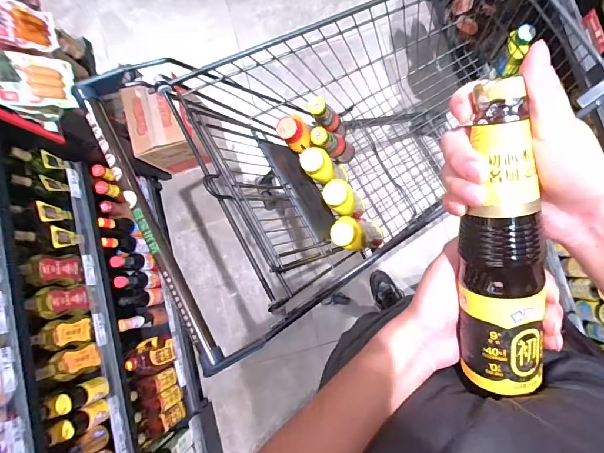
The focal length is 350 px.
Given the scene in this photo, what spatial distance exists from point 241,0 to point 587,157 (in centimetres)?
162.1

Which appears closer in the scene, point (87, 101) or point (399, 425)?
point (399, 425)

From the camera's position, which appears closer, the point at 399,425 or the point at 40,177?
the point at 399,425

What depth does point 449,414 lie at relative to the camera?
0.822 feet

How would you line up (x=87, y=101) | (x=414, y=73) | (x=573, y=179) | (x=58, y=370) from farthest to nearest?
(x=414, y=73) → (x=58, y=370) → (x=87, y=101) → (x=573, y=179)

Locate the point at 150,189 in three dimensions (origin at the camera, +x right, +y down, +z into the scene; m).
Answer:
(-0.561, -0.140, 1.350)

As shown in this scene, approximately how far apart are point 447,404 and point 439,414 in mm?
11

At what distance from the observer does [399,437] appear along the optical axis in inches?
10.55

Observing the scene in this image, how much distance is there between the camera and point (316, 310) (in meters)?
1.330

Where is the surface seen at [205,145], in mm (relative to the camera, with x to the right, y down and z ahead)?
(-162, -139, 608)

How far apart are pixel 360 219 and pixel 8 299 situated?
815mm

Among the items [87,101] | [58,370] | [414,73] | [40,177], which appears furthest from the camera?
[414,73]

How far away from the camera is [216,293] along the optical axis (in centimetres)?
141.5

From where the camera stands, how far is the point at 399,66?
4.803 feet

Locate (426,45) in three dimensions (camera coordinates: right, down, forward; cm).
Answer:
(50.9, -73.9, 137.5)

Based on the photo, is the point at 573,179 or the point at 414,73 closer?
the point at 573,179

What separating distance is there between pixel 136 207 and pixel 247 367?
1089 mm

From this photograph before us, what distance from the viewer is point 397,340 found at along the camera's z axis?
0.948 feet

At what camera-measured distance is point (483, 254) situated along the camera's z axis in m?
0.244

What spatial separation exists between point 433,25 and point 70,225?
57.26 inches

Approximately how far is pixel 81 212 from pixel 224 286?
1.836ft

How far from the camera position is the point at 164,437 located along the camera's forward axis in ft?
3.683

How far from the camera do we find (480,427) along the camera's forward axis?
231 millimetres
